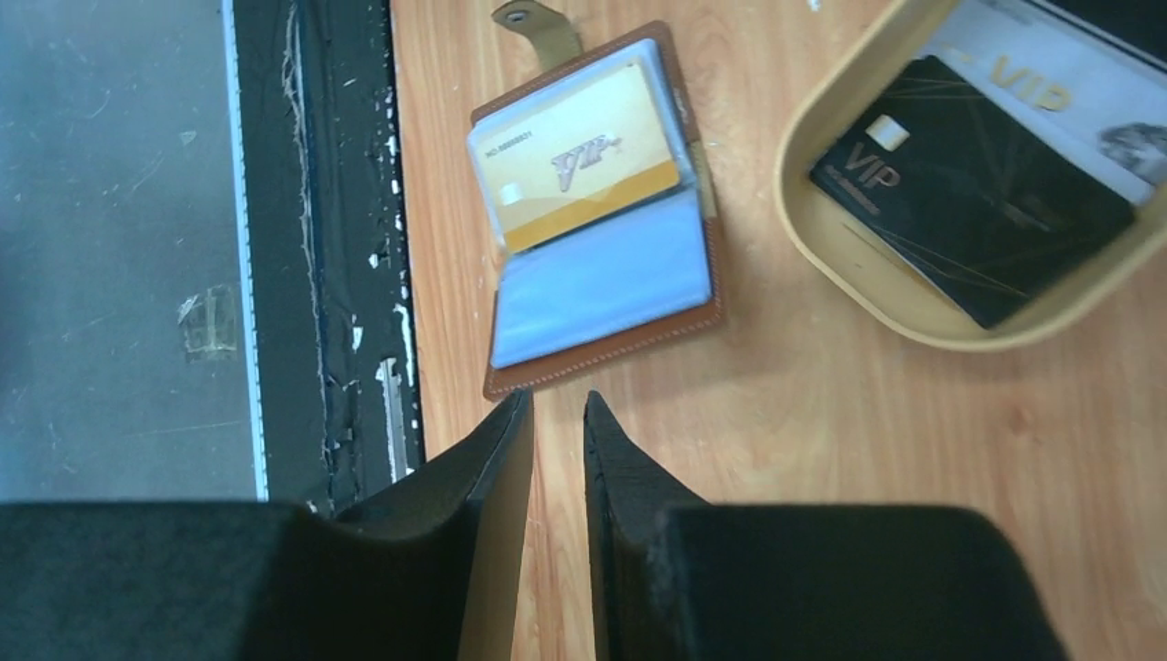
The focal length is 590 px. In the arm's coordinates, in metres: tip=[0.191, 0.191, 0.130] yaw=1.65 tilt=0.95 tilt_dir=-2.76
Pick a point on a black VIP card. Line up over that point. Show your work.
Black VIP card: at (986, 210)
Going straight down, the gripper lands at: (669, 379)
Error right in the picture ≈ 0.114 m
Error up in the picture ≈ 0.062 m
Picture right, in the arm's axes = (cos(yaw), sin(yaw)) = (cos(1.65), sin(1.65)) = (-0.079, 0.997)
Picture up, in the arm's axes = (-sin(yaw), cos(yaw)) = (-0.997, -0.079)
Move = error right · picture right + error up · picture up = 0.114 · (-0.079, 0.997) + 0.062 · (-0.997, -0.079) = (-0.071, 0.109) m
New position = tip + move = (0.191, 0.191) + (-0.071, 0.109) = (0.120, 0.300) m
Distance to move = √((-0.071)² + 0.109²) = 0.130 m
Lined up before moving (within 0.02 m)? 0.130 ≥ 0.02, so no
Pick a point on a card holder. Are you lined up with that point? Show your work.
Card holder: at (610, 289)
Going straight down, the gripper lands at: (669, 379)
Error right in the picture ≈ -0.014 m
Error up in the picture ≈ 0.036 m
Picture right, in the arm's axes = (cos(yaw), sin(yaw)) = (cos(1.65), sin(1.65)) = (-0.079, 0.997)
Picture up, in the arm's axes = (-sin(yaw), cos(yaw)) = (-0.997, -0.079)
Move = error right · picture right + error up · picture up = -0.014 · (-0.079, 0.997) + 0.036 · (-0.997, -0.079) = (-0.035, -0.017) m
New position = tip + move = (0.191, 0.191) + (-0.035, -0.017) = (0.156, 0.174) m
Distance to move = √((-0.035)² + (-0.017)²) = 0.039 m
Lined up (within 0.02 m)? 0.039 ≥ 0.02, so no
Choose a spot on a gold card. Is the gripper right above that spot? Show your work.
Gold card: at (577, 159)
Going straight down, the gripper lands at: (669, 379)
Error right in the picture ≈ -0.037 m
Error up in the picture ≈ 0.096 m
Picture right, in the arm's axes = (cos(yaw), sin(yaw)) = (cos(1.65), sin(1.65)) = (-0.079, 0.997)
Picture up, in the arm's axes = (-sin(yaw), cos(yaw)) = (-0.997, -0.079)
Move = error right · picture right + error up · picture up = -0.037 · (-0.079, 0.997) + 0.096 · (-0.997, -0.079) = (-0.093, -0.044) m
New position = tip + move = (0.191, 0.191) + (-0.093, -0.044) = (0.098, 0.147) m
Distance to move = √((-0.093)² + (-0.044)²) = 0.103 m
Lined up (within 0.02 m)? 0.103 ≥ 0.02, so no
